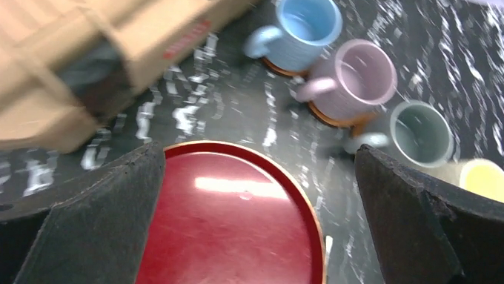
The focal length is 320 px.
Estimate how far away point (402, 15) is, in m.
0.61
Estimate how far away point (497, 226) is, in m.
0.06
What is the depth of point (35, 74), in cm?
21.9
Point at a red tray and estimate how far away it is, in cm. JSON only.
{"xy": [236, 232], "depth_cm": 41.8}
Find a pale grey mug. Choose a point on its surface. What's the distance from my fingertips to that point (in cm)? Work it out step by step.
Where the fingertips would meet: at (258, 147), depth ≈ 14.9 cm
Pale grey mug: at (410, 131), depth ≈ 47.1 cm
Ahead = object depth - fingertip depth = 47.1 - 14.9 = 32.2 cm
Right of the fingertips ≈ 21.8 cm
Down from the fingertips ≈ 1.5 cm
Total distance = √(ahead² + right² + down²) = √(32.2² + 21.8² + 1.5²) = 38.9 cm
